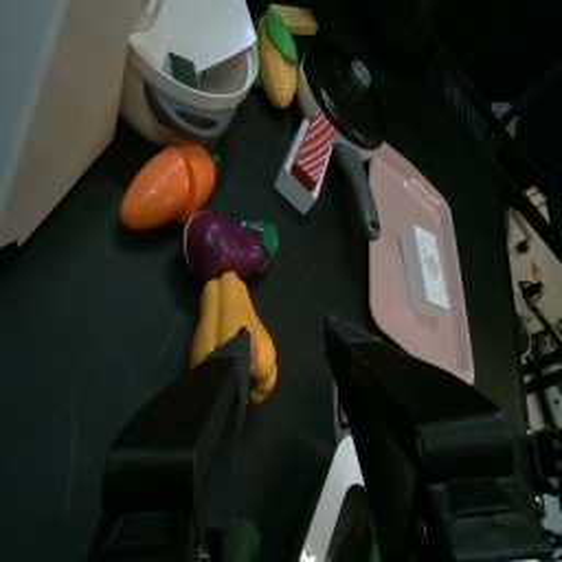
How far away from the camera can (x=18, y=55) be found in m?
0.14

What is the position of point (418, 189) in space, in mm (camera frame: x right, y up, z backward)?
(176, 91, -444)

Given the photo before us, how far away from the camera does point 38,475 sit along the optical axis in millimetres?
162

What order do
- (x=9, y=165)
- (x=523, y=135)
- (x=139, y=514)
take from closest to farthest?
(x=139, y=514) < (x=9, y=165) < (x=523, y=135)

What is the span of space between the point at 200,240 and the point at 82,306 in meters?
0.07

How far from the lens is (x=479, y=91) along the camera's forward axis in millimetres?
661

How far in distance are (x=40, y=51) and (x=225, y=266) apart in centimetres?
12.1

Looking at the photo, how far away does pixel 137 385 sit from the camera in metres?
0.20

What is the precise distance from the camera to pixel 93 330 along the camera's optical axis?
197 mm

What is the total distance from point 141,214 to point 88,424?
97mm

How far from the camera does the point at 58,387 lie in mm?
179

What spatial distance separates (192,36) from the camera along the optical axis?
26.5 centimetres

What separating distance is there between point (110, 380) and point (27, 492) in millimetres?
52

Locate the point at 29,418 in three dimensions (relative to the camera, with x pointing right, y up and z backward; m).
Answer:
(-0.124, -0.050, -0.168)

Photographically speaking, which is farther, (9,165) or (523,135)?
(523,135)

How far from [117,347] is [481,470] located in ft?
0.62

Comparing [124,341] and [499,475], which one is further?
[124,341]

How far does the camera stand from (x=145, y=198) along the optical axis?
21.6 cm

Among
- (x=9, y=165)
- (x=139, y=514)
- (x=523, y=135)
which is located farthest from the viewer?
(x=523, y=135)

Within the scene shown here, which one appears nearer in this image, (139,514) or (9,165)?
(139,514)

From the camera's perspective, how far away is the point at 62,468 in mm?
168

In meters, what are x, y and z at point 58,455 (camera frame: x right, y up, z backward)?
(-0.111, -0.064, -0.168)
